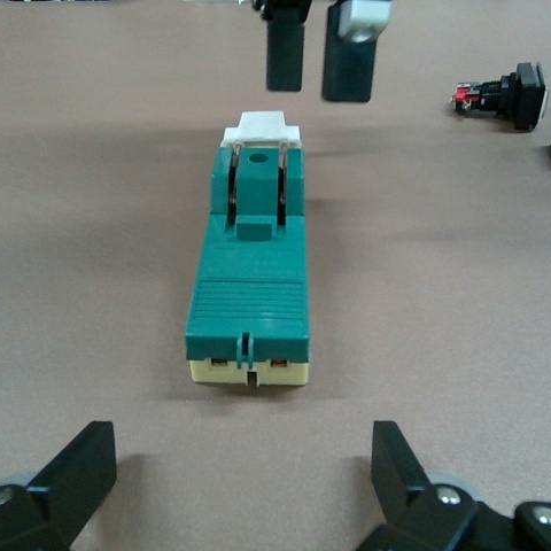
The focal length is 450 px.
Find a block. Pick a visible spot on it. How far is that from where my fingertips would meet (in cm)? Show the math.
Where the fingertips would meet: pixel (244, 448), depth ≈ 16.4 cm
Block: pixel (248, 269), depth ≈ 17.3 cm
Ahead = object depth - fingertip depth = 17.3 - 16.4 = 0.9 cm
Right of the fingertips ≈ 0.1 cm
Down from the fingertips ≈ -6.7 cm
Total distance = sqrt(ahead^2 + right^2 + down^2) = sqrt(0.9^2 + 0.1^2 + (-6.7)^2) = 6.8 cm
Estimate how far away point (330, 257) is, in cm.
22.4
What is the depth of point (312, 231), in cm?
23.9
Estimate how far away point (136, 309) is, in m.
0.198
